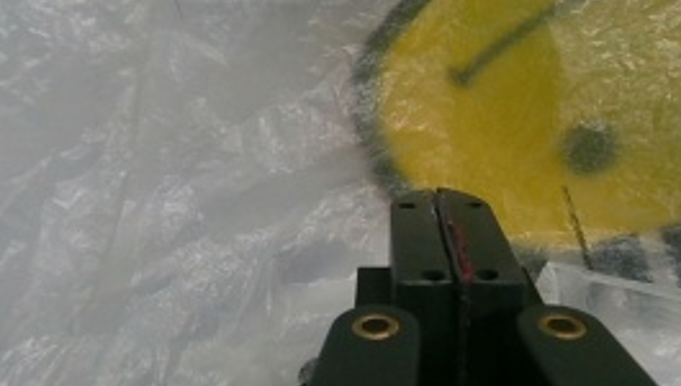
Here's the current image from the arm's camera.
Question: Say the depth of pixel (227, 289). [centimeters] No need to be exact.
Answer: Approximately 13 centimeters

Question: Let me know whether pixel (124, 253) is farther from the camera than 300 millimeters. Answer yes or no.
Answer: No

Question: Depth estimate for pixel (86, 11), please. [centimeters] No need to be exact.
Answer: Approximately 15 centimeters

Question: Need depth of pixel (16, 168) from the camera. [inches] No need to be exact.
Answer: Approximately 5 inches

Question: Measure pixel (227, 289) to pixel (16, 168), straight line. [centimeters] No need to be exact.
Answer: Approximately 5 centimeters

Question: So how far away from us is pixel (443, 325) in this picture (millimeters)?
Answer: Approximately 80 millimeters

